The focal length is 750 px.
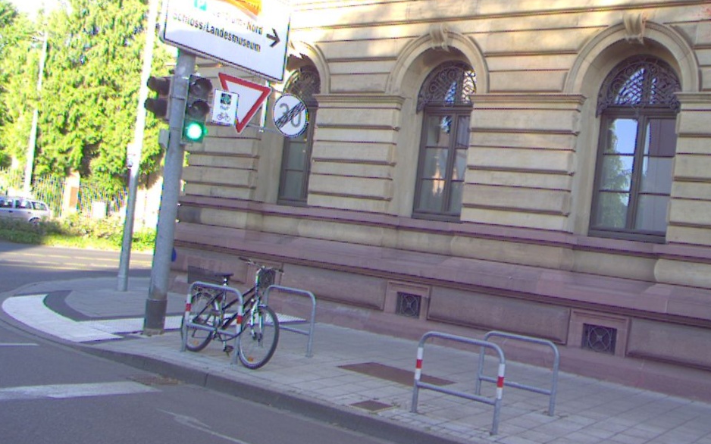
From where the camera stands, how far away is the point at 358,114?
12.3 m

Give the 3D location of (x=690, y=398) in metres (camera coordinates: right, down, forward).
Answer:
(3.92, 1.99, 8.17)

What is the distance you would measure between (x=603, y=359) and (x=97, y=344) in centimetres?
615

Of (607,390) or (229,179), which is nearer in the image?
(607,390)

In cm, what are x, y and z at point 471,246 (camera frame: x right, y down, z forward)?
(167, 34, 1066)

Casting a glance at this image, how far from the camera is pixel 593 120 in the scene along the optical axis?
32.9ft

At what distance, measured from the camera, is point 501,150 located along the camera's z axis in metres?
10.5

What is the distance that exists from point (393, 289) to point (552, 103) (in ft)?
11.9

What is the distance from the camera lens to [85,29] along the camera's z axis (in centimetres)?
4537

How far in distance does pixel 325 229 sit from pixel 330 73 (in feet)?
8.28

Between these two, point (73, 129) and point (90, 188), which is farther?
point (90, 188)

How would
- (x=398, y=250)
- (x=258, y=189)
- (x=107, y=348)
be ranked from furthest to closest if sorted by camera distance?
(x=258, y=189) → (x=398, y=250) → (x=107, y=348)

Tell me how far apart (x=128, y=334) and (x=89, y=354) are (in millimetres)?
1280

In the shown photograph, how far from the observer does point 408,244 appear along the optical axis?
1186 centimetres

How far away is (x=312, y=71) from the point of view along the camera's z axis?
1397 centimetres

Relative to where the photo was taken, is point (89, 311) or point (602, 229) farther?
point (89, 311)

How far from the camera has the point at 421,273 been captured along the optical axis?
10991 millimetres

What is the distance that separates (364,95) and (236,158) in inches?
125

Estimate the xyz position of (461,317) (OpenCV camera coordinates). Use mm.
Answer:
(1518, 1292, 10467)

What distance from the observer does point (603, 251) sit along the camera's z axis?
9665 millimetres

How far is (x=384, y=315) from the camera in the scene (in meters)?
11.5

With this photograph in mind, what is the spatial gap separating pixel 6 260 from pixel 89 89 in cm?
2837

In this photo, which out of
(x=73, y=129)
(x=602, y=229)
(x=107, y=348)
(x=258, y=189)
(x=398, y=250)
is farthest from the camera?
(x=73, y=129)
